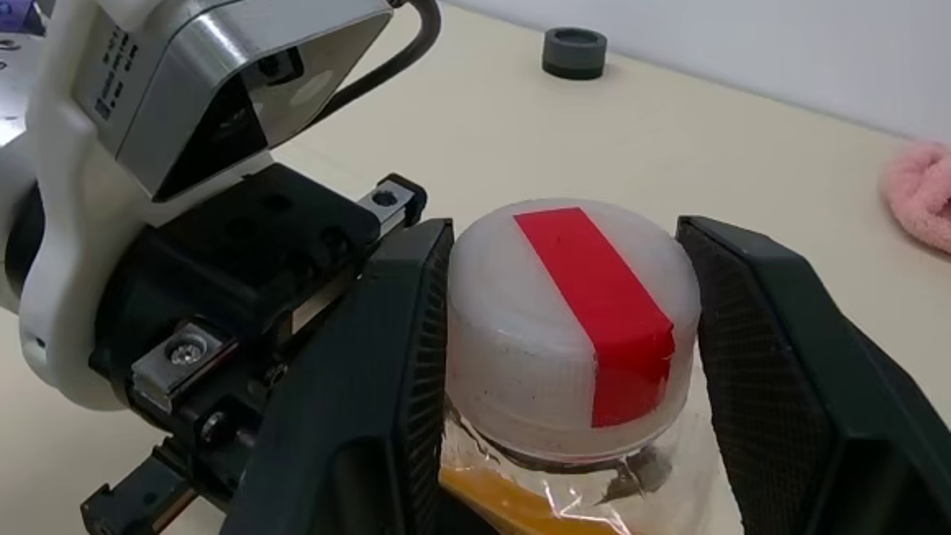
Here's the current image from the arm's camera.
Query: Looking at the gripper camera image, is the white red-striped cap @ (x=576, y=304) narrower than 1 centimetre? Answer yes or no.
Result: No.
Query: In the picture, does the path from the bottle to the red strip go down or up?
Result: Up.
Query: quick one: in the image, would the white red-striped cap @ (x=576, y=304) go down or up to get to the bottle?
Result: Down.
